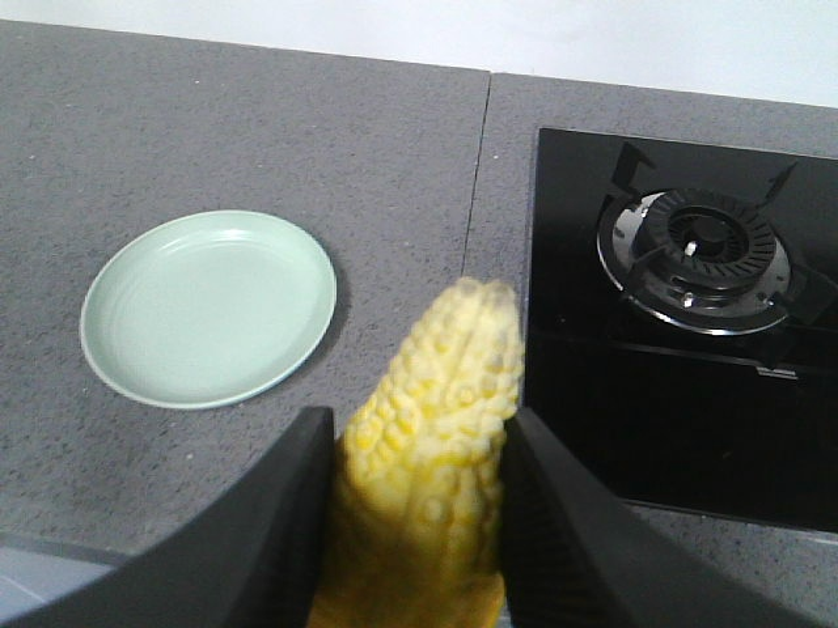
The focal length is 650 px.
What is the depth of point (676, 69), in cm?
75.2
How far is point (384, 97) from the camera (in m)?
0.748
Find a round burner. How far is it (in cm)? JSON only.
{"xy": [694, 255], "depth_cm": 55.9}
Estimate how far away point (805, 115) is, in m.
0.745
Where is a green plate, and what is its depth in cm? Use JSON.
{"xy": [207, 310], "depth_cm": 54.2}
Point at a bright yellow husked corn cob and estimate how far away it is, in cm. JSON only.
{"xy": [414, 516], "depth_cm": 10.0}
